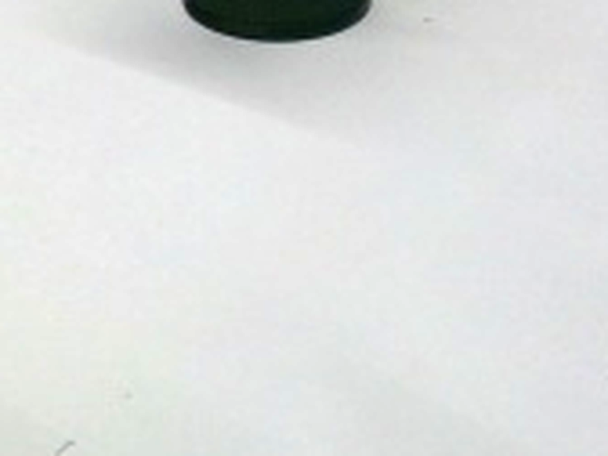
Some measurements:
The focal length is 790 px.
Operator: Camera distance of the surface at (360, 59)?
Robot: Approximately 31.2 centimeters
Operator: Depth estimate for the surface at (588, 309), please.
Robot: Approximately 21.8 centimeters
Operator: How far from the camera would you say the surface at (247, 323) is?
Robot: Approximately 20.5 centimeters
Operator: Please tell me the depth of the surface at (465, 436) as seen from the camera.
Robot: Approximately 18.6 centimeters
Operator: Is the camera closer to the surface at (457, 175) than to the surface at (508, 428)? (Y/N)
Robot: N
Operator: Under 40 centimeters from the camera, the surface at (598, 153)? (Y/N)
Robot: Y
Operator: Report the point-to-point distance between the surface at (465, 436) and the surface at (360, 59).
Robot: Approximately 16.9 centimeters
